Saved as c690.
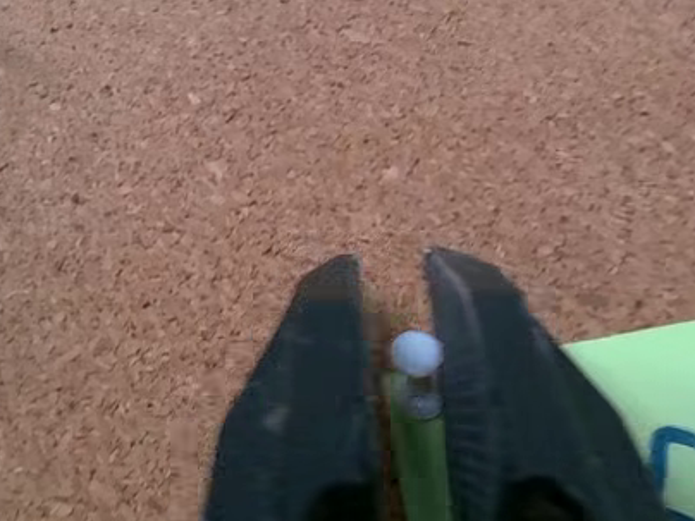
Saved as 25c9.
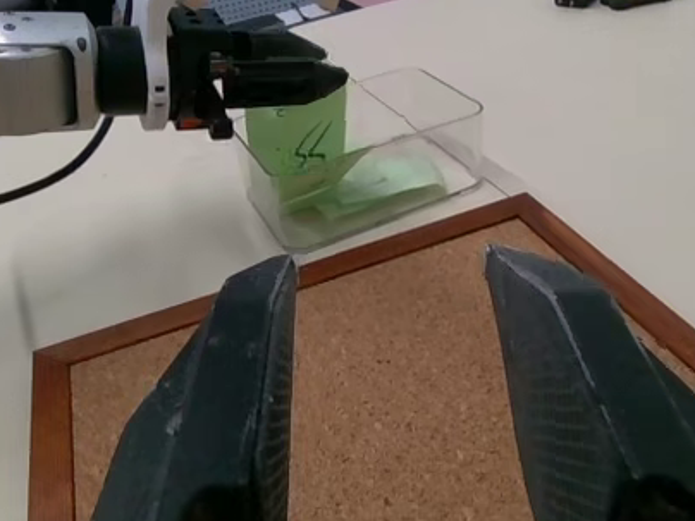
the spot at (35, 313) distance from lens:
38.9 centimetres
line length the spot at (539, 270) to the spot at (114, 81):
30.7 centimetres
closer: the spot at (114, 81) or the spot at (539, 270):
The spot at (539, 270)
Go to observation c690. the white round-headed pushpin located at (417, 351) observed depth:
8.9 centimetres
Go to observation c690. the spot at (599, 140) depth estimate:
12.6 centimetres
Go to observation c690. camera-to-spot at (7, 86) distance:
16.6 centimetres
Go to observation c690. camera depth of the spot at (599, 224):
11.5 centimetres
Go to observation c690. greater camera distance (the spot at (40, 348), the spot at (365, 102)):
The spot at (365, 102)
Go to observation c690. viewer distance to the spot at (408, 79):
14.4 centimetres
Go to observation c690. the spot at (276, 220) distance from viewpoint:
12.6 centimetres
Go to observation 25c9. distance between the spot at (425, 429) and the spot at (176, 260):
20.3 centimetres
